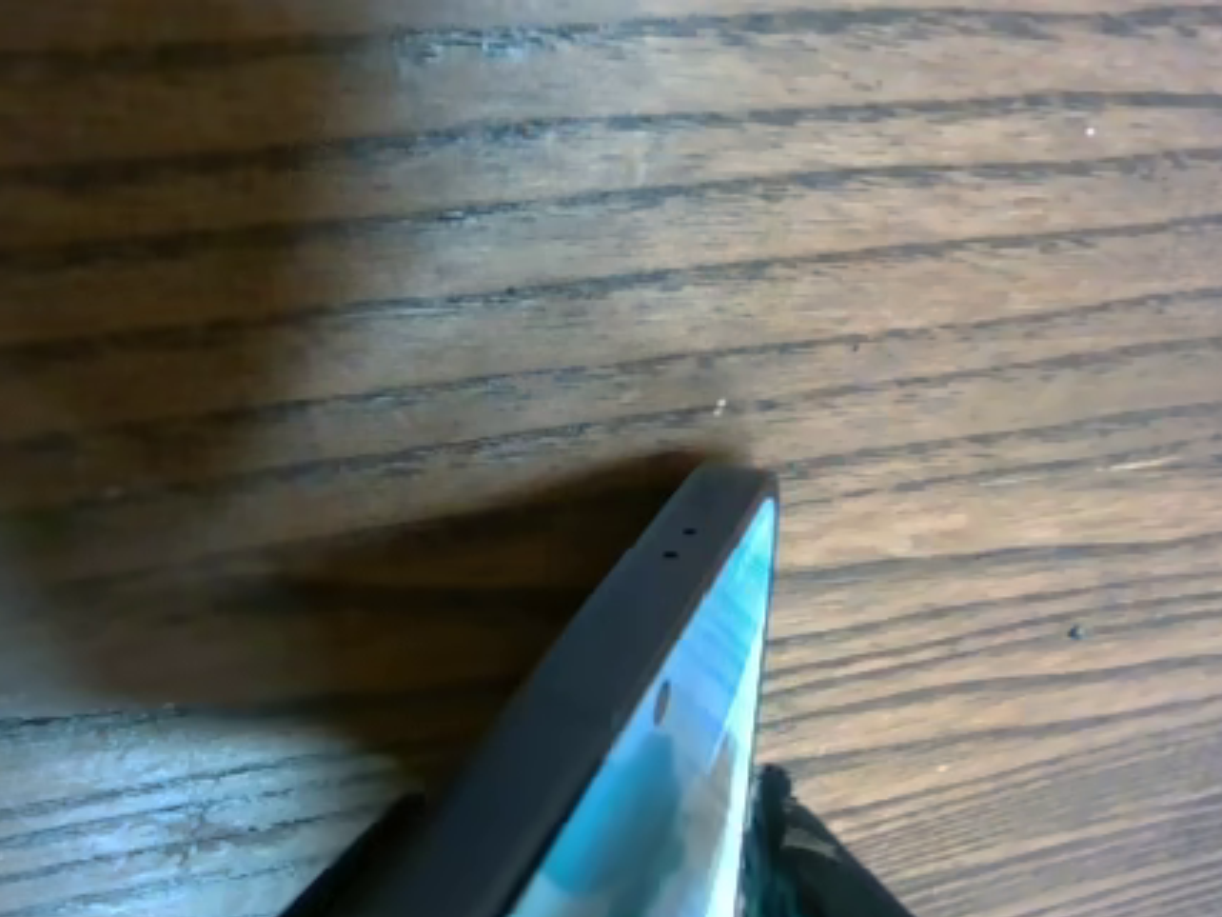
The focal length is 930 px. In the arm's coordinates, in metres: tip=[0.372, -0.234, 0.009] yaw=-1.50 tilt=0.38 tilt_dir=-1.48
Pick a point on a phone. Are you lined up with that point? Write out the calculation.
Phone: at (658, 727)
Spot straight below the gripper: (607, 843)
Offset right in the image ≈ -0.001 m
Offset up in the image ≈ 0.025 m
Image right, in the arm's axes = (cos(yaw), sin(yaw)) = (cos(-1.50), sin(-1.50)) = (0.071, -0.997)
Image up, in the arm's axes = (-sin(yaw), cos(yaw)) = (0.997, 0.071)
Move = offset right × image right + offset up × image up = -0.001 × (0.071, -0.997) + 0.025 × (0.997, 0.071) = (0.025, 0.003) m
Goal = tip + move = (0.372, -0.234) + (0.025, 0.003) = (0.397, -0.231) m
Length of the move = √(0.025² + 0.003²) = 0.025 m
Lined up (within 0.02 m)? 0.025 ≥ 0.02, so no
